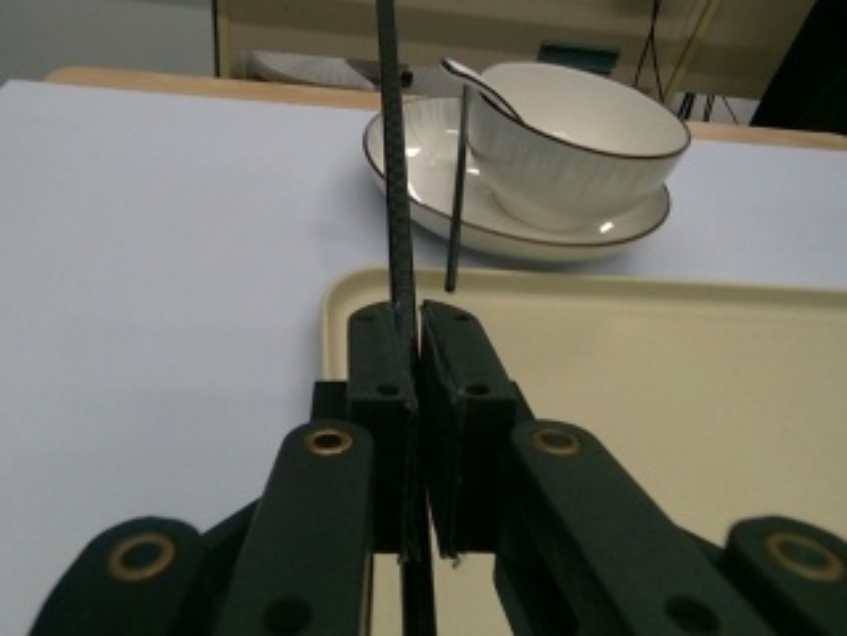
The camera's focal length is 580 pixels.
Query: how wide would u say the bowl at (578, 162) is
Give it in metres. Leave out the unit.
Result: 0.101
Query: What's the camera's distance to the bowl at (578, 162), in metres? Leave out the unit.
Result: 0.269
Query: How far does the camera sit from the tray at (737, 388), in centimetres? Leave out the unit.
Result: 25.7
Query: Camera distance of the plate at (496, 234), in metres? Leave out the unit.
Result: 0.274
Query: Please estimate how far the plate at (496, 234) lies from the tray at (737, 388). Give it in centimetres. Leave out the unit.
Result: 12.8
